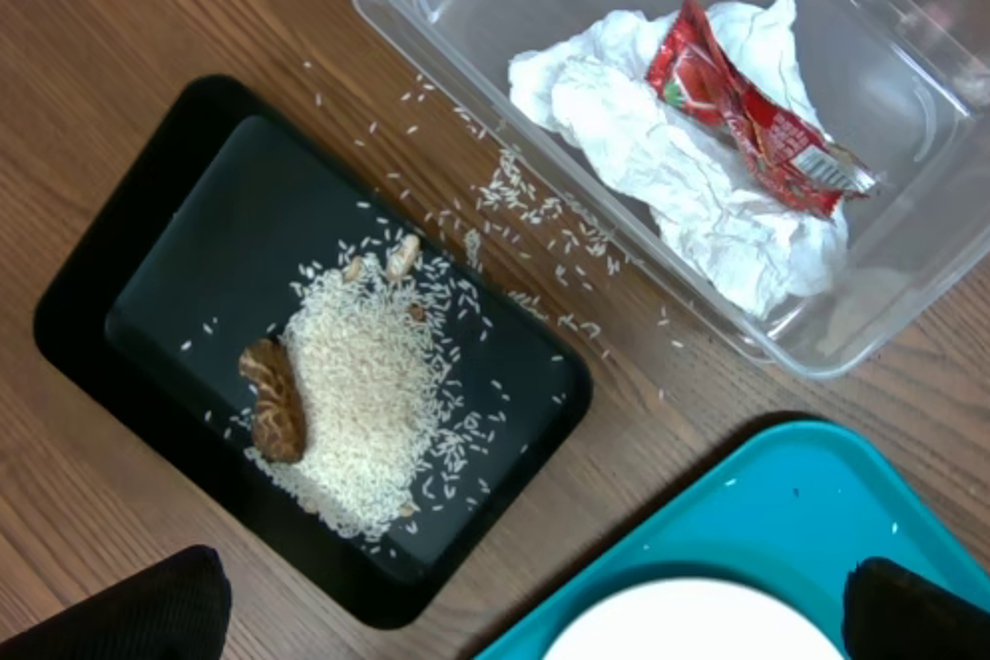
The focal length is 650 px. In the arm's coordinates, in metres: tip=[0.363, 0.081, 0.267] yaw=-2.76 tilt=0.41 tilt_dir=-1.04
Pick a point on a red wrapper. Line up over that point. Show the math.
Red wrapper: pixel (805, 170)
Spot straight below the gripper: (571, 394)
Gap right in the image ≈ 0.109 m
Gap up in the image ≈ 0.113 m
Image right, in the arm's axes = (cos(yaw), sin(yaw)) = (cos(-2.76), sin(-2.76)) = (-0.928, -0.372)
Image up, in the arm's axes = (-sin(yaw), cos(yaw)) = (0.372, -0.928)
Move = gap right × image right + gap up × image up = 0.109 × (-0.928, -0.372) + 0.113 × (0.372, -0.928) = (-0.059, -0.145) m
New position = tip + move = (0.363, 0.081) + (-0.059, -0.145) = (0.304, -0.064) m
Distance to move = √((-0.059)² + (-0.145)²) = 0.157 m
Lined up before moving (within 0.02 m)? 0.157 ≥ 0.02, so no
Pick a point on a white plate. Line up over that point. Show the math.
White plate: pixel (694, 645)
Spot straight below the gripper: (571, 394)
Gap right in the image ≈ 0.071 m
Gap up in the image ≈ -0.140 m
Image right, in the arm's axes = (cos(yaw), sin(yaw)) = (cos(-2.76), sin(-2.76)) = (-0.928, -0.372)
Image up, in the arm's axes = (-sin(yaw), cos(yaw)) = (0.372, -0.928)
Move = gap right × image right + gap up × image up = 0.071 × (-0.928, -0.372) + (-0.140) × (0.372, -0.928) = (-0.118, 0.104) m
New position = tip + move = (0.363, 0.081) + (-0.118, 0.104) = (0.245, 0.185) m
Distance to move = √((-0.118)² + 0.104²) = 0.157 m
Lined up before moving (within 0.02 m)? 0.157 ≥ 0.02, so no
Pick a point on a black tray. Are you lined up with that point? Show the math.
Black tray: pixel (230, 210)
Spot straight below the gripper: (571, 394)
Gap right in the image ≈ -0.200 m
Gap up in the image ≈ 0.104 m
Image right, in the arm's axes = (cos(yaw), sin(yaw)) = (cos(-2.76), sin(-2.76)) = (-0.928, -0.372)
Image up, in the arm's axes = (-sin(yaw), cos(yaw)) = (0.372, -0.928)
Move = gap right × image right + gap up × image up = -0.200 × (-0.928, -0.372) + 0.104 × (0.372, -0.928) = (0.224, -0.022) m
New position = tip + move = (0.363, 0.081) + (0.224, -0.022) = (0.587, 0.059) m
Distance to move = √(0.224² + (-0.022)²) = 0.225 m
Lined up (within 0.02 m)? 0.225 ≥ 0.02, so no
